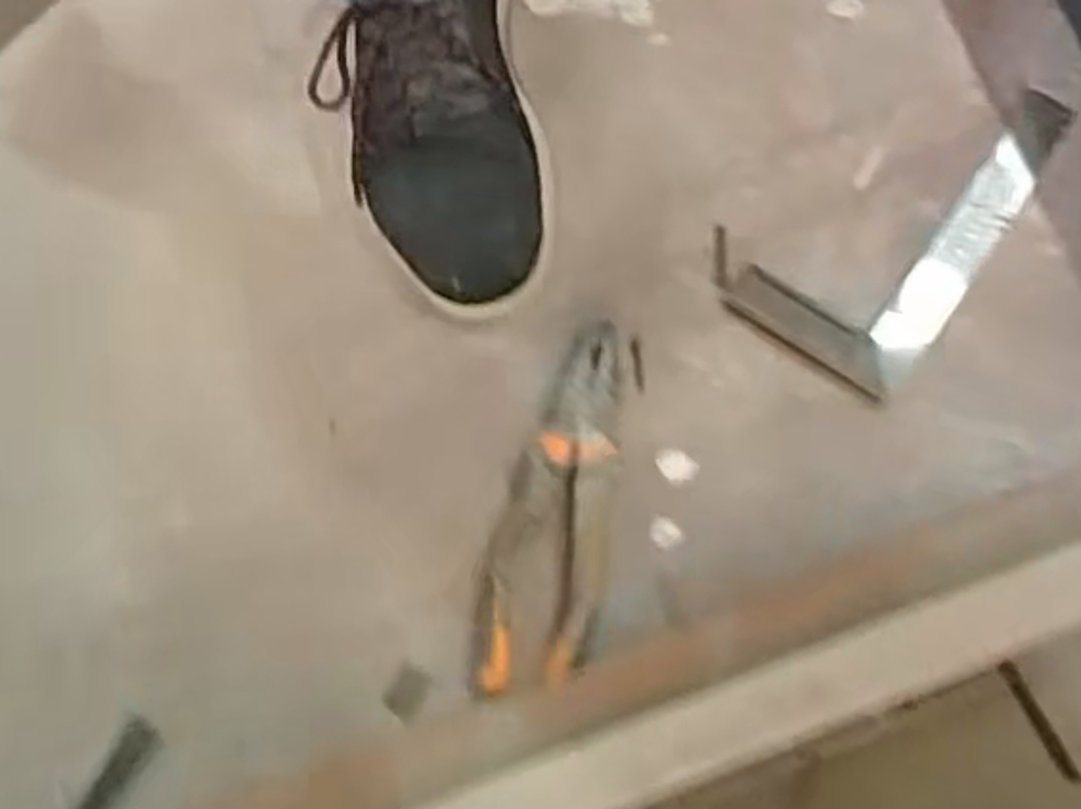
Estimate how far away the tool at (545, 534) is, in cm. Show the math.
Edges: (586, 325), (541, 683)
Real span parallel to the image plane ≈ 18.5 cm
Span in the image = √((586 - 541)² + (683 - 325)²) = 361 px
Focal length ≈ 1230 px
Distance from the camera = focal length × real span / span in the image = 1230 × 18.5 / 361 = 63.0 cm
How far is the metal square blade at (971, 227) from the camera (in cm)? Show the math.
Edges: (1057, 100), (885, 358)
Real span parallel to the image plane ≈ 16.9 cm
Span in the image = √((1057 - 885)² + (358 - 100)²) = 310 px
Distance from the camera = focal length × real span / span in the image = 1230 × 16.9 / 310 = 67.1 cm
